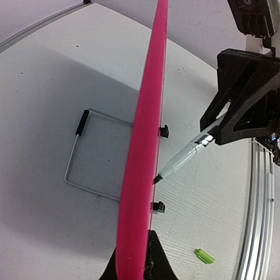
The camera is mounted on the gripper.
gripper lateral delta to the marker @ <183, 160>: 27 mm right
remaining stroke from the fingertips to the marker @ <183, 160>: 41 mm
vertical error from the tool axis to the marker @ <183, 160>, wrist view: 21 mm up
